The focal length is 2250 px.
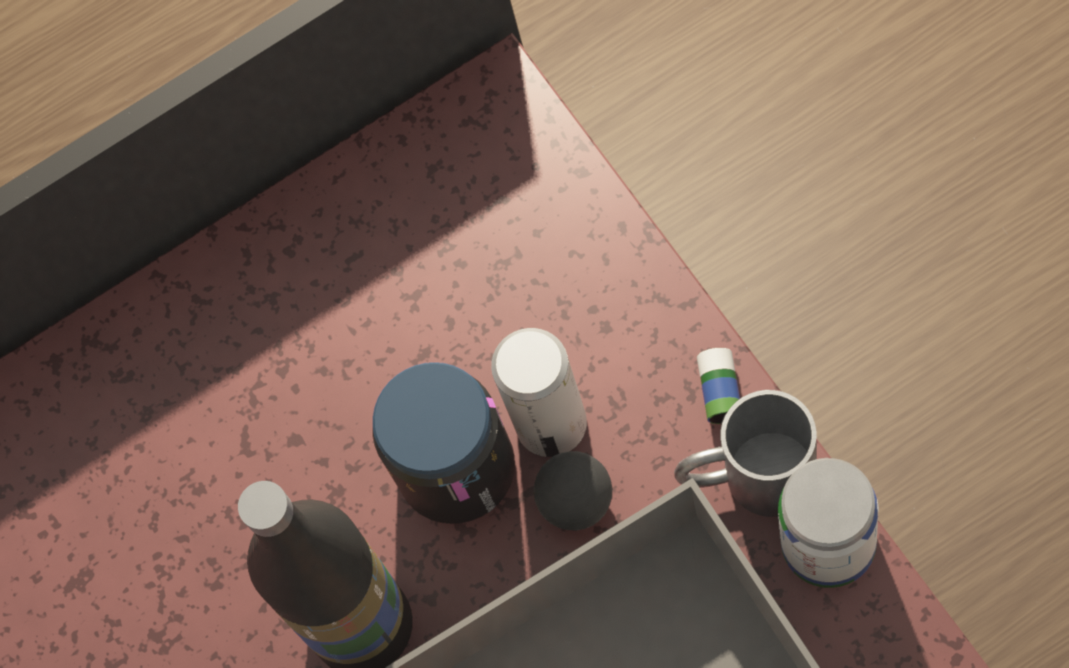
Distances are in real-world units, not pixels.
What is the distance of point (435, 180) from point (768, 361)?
29.88 inches

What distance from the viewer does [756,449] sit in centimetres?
163.0

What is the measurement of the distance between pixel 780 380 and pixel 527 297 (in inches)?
29.81

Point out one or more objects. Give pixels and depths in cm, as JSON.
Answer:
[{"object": "can", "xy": [539, 392], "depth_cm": 152.8}, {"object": "battery", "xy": [717, 382], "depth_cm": 162.8}]

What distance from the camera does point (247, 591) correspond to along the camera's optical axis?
64.71 inches

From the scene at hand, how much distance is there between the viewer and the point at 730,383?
1.63 m

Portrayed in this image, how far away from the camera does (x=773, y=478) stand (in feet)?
5.03

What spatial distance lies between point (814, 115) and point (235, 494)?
105.9 centimetres

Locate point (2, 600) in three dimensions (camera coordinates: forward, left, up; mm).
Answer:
(1665, 394, -198)

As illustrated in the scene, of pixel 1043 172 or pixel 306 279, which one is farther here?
pixel 1043 172

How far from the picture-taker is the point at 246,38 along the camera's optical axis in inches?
64.17

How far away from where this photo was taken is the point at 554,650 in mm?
1596

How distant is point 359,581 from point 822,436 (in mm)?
1015

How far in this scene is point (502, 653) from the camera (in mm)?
1600

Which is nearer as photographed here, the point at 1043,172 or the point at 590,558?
the point at 590,558

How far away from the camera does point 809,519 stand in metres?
1.50

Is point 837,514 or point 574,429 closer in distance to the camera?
point 837,514

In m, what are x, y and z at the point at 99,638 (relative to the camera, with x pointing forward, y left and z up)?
(1.645, 0.318, -0.223)
